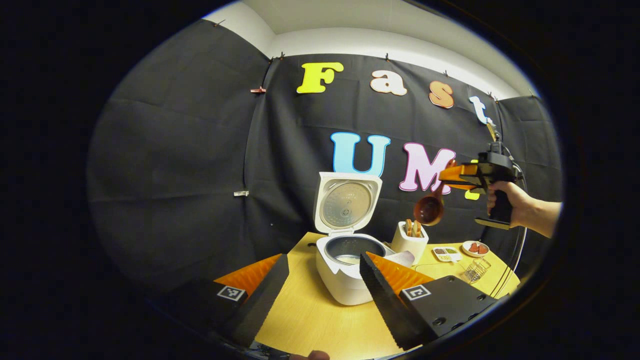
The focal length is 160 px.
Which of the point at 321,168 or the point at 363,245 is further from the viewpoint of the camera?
the point at 321,168

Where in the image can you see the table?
(309, 320)

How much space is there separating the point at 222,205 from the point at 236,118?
1.811ft

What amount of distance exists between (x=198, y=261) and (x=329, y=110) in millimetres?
1195

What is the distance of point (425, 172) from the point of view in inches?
30.61

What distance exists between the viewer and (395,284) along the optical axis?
7.7cm

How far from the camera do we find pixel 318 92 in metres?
0.826

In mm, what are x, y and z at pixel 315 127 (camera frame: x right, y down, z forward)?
(-33, -364, 863)

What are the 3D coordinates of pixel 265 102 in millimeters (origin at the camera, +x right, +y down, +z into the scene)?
(-362, -600, 873)

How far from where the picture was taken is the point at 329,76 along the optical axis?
2.602 ft

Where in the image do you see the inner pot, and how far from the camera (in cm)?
[353,247], 57.8 cm

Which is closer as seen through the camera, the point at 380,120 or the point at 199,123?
the point at 199,123

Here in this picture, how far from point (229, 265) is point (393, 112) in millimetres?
1430

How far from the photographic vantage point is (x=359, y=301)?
0.319 metres

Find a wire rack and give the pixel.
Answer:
[475, 269]

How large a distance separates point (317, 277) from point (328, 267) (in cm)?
16.0

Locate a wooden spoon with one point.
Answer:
(428, 210)

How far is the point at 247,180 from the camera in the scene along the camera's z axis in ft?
2.931

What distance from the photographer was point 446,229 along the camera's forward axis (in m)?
0.766

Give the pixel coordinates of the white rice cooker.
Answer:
(345,288)

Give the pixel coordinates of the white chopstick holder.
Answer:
(410, 243)

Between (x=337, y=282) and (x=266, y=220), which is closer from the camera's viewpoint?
(x=337, y=282)

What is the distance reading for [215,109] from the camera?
600mm
